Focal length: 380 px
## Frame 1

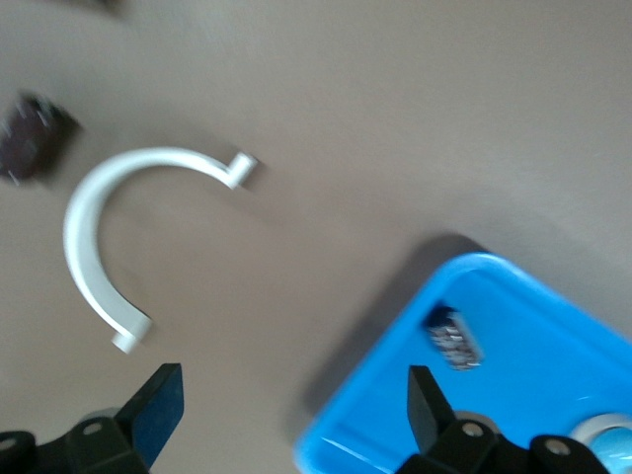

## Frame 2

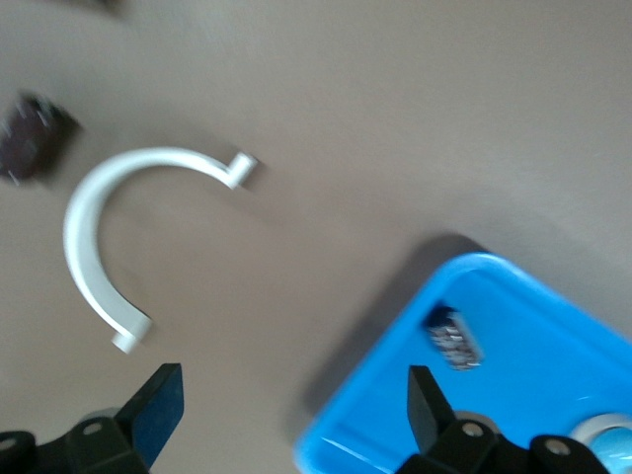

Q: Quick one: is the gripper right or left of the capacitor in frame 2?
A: Left
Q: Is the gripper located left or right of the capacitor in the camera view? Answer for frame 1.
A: Left
